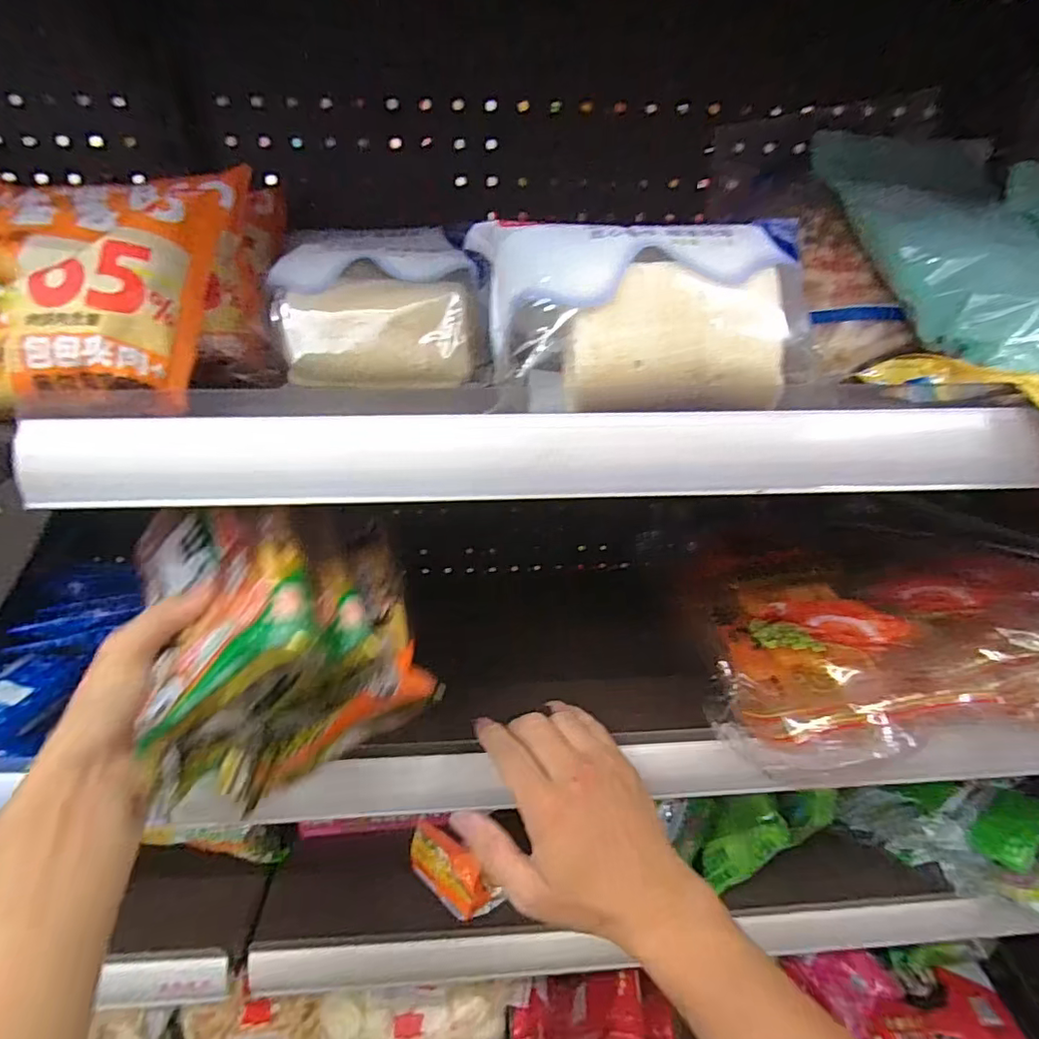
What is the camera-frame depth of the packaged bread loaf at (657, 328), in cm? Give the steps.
Edges: (487, 317), (806, 315)
Real span across the view ~ 16.8 cm
Apparent span = sqrt((806 - 487)**2 + (317 - 315)**2) = 319 px
Focal length ~ 560 px
Depth = focal length * real span / apparent span = 560 * 16.8 / 319 = 29.5 cm
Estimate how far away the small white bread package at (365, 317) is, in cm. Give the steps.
Edges: (271, 309), (485, 309)
Real span across the view ~ 13.6 cm
Apparent span = 485 - 271 = 214 px
Depth = focal length * real span / apparent span = 560 * 13.6 / 214 = 35.6 cm
